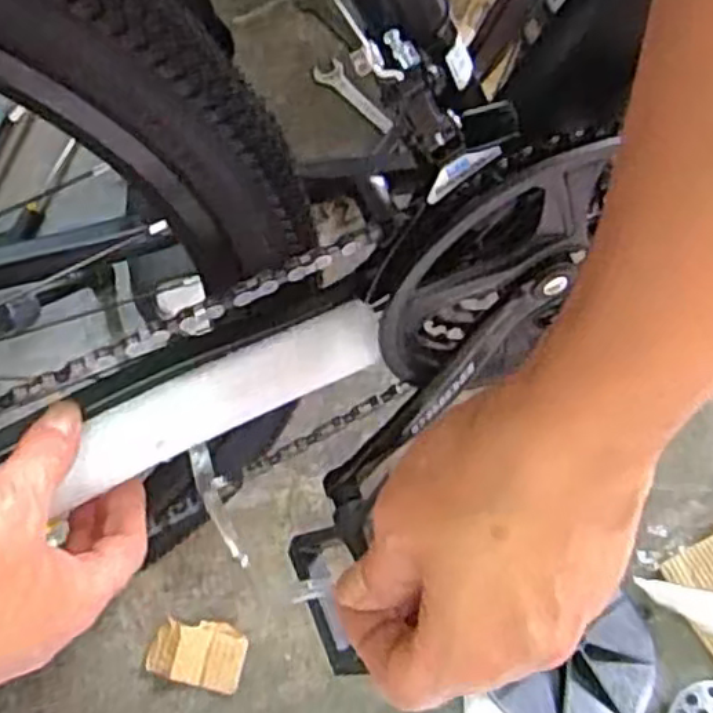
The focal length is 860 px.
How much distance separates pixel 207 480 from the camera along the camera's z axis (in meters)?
0.396

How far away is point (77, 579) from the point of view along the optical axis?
0.336m

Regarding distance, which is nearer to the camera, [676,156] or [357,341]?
[676,156]

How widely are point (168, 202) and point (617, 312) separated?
0.213 meters

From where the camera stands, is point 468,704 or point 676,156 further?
point 468,704

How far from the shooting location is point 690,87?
191 millimetres

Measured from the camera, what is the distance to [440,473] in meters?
0.255

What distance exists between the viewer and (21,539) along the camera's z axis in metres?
0.314

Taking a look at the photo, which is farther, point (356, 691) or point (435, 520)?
point (356, 691)

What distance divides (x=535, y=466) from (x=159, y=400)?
8.30 inches

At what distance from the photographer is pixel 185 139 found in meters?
0.330

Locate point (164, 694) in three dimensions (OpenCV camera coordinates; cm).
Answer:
(-14.6, 25.8, 65.7)

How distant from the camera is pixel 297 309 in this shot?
416 millimetres

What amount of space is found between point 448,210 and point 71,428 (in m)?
0.188

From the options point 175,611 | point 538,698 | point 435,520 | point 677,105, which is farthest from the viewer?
point 175,611

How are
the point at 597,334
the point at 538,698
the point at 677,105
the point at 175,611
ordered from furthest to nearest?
the point at 175,611, the point at 538,698, the point at 597,334, the point at 677,105

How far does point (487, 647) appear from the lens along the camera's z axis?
0.254 m

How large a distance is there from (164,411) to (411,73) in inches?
7.33

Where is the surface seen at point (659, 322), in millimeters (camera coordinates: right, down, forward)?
(74, -8, 210)

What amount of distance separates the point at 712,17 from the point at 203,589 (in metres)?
0.592

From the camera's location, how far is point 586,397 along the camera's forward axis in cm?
22.6

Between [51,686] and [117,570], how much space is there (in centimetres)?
37.3

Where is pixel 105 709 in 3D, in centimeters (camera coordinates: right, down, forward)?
(-18.9, 26.6, 64.9)
